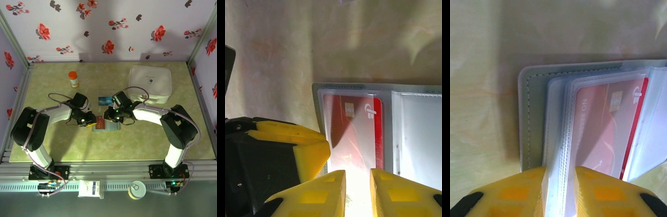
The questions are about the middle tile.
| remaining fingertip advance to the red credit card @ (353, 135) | 47 millimeters |
